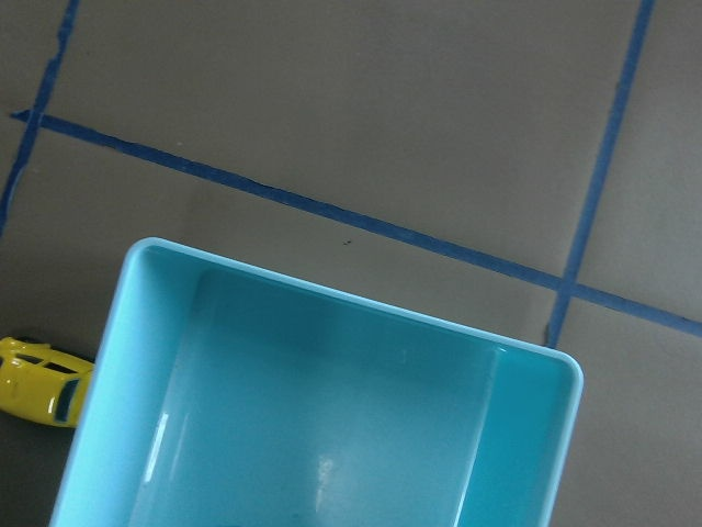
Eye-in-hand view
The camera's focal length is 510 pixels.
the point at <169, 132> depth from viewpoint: 14.7 in
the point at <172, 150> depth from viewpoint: 14.7 in
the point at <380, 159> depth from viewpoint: 14.7 in
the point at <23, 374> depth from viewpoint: 12.9 in
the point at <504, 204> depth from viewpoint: 14.7 in
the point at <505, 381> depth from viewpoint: 13.8 in
